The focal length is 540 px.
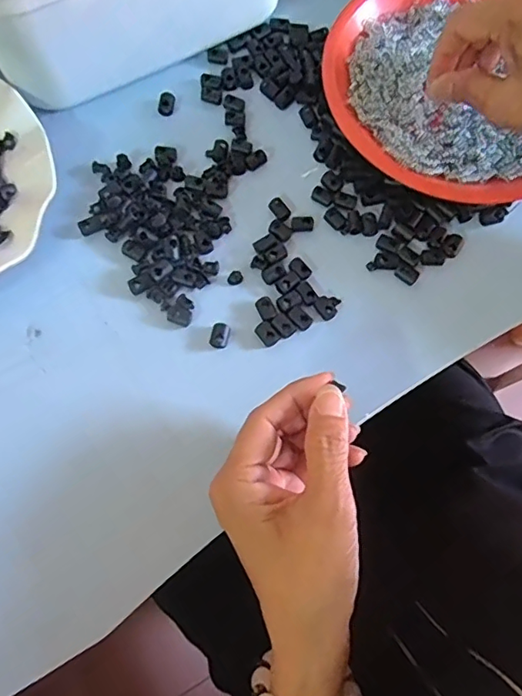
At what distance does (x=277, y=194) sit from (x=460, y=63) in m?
0.149

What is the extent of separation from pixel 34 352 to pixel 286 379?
0.157 meters

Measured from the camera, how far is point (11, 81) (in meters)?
0.355

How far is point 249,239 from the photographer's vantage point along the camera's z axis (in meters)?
0.360

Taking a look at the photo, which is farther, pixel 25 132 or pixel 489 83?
pixel 25 132

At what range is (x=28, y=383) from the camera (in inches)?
12.86

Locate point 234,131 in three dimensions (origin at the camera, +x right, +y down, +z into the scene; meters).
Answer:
(-0.019, -0.155, 0.385)

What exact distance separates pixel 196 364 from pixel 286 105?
0.675ft

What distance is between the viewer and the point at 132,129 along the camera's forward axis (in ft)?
1.247

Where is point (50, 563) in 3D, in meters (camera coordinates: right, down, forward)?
(-0.117, 0.120, 0.300)

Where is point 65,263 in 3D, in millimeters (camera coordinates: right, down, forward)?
(-127, -55, 350)

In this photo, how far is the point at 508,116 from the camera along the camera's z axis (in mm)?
320

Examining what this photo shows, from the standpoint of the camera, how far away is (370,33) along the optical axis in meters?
0.392

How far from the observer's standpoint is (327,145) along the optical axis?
38.1 centimetres

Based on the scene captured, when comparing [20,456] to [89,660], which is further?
[89,660]

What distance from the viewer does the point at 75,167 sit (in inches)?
14.45

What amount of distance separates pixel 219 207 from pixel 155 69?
124 mm

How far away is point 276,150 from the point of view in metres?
0.382

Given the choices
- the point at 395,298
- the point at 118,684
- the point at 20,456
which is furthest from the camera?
the point at 118,684

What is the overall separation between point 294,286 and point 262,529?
6.33 inches

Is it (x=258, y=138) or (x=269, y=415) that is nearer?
(x=269, y=415)

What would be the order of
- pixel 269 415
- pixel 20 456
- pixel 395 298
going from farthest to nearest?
1. pixel 395 298
2. pixel 20 456
3. pixel 269 415

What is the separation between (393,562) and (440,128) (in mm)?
313
